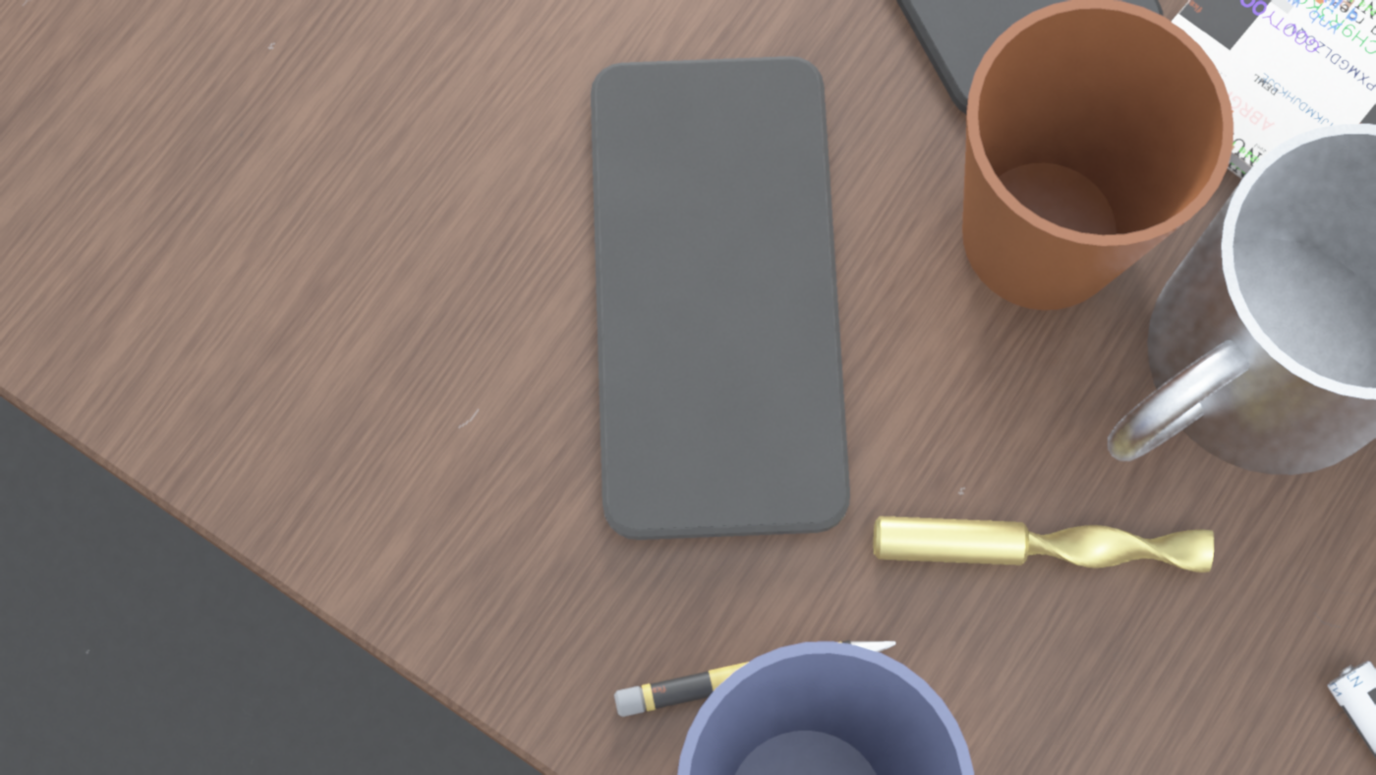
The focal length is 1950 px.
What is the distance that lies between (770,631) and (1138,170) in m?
0.181

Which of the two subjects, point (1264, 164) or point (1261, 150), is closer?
point (1264, 164)

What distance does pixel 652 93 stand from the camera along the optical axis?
63.2 cm

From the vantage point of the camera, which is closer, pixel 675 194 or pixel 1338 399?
pixel 1338 399

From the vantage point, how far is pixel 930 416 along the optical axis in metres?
0.612

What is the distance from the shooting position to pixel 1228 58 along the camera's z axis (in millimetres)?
633

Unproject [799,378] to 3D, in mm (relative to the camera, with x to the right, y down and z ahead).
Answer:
(35, -3, 607)

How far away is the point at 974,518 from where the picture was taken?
603mm

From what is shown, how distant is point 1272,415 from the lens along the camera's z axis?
55.6cm

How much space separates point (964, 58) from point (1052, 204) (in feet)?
0.183

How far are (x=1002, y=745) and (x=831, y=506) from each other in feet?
0.287

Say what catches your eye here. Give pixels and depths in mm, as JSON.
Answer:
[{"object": "cup", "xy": [1087, 148], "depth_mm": 615}]

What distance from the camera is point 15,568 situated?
1403mm

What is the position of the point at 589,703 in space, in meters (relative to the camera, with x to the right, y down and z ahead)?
(-0.030, 0.095, 0.588)

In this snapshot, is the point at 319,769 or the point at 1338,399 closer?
the point at 1338,399

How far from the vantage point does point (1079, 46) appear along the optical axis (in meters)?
0.567

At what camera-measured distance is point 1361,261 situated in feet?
2.007

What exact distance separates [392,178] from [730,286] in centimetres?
11.7
